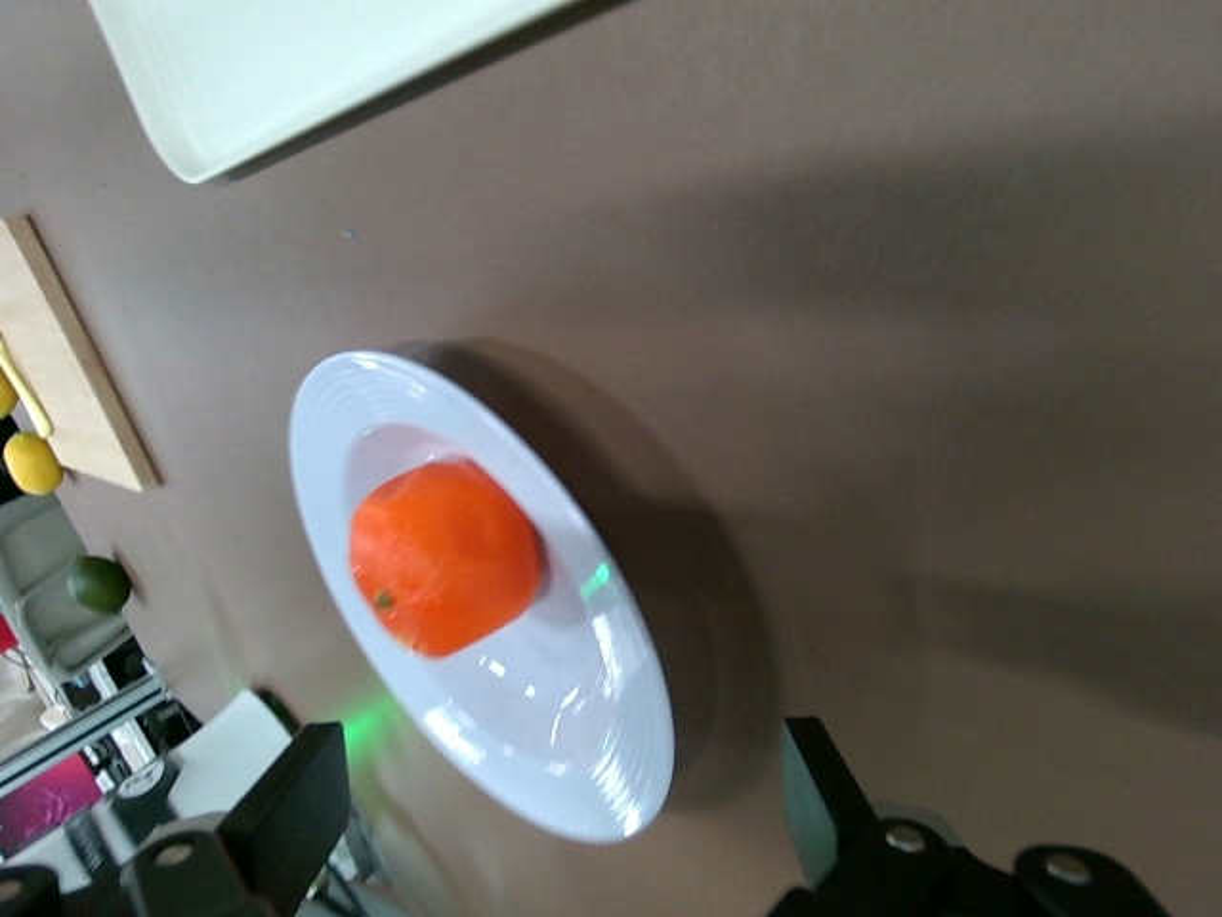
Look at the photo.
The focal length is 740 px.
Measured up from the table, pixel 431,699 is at twenty-six millimetres.
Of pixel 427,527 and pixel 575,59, pixel 427,527 is higher.
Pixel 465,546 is thirty-eight millimetres above the table.
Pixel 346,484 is twenty-seven millimetres above the table.
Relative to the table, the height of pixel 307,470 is thirty-three millimetres.
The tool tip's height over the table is eighty-six millimetres.
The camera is one hundred sixty-two millimetres above the table.
